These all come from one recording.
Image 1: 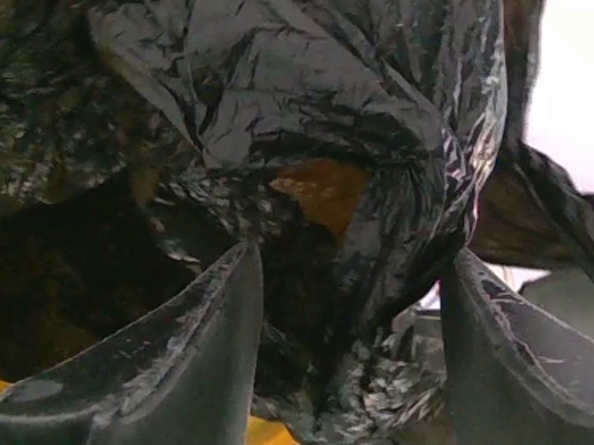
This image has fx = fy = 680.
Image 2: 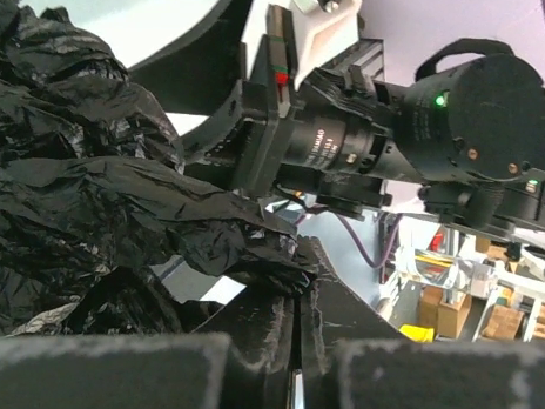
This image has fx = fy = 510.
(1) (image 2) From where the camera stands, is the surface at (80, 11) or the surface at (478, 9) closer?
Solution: I'd say the surface at (80, 11).
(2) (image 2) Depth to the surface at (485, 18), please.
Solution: Estimated at 67.6 centimeters.
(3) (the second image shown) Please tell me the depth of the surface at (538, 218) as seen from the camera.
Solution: The surface at (538, 218) sits about 29.3 centimeters away.
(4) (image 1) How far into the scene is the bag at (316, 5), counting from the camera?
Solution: Estimated at 12.2 centimeters.
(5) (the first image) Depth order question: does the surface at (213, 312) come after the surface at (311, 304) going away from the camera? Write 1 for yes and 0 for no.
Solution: 0
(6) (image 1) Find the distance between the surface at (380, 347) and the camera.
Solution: 13.6 centimeters or so.
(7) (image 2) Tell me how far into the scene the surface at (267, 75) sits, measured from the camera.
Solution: Roughly 22.5 centimeters from the viewpoint.
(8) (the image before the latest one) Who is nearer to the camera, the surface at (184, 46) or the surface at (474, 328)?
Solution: Pretty sure it's the surface at (474, 328).
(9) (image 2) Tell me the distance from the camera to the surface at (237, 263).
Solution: 10.8 centimeters from the camera.
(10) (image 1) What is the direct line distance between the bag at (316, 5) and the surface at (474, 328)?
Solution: It comes to 6.3 centimeters.
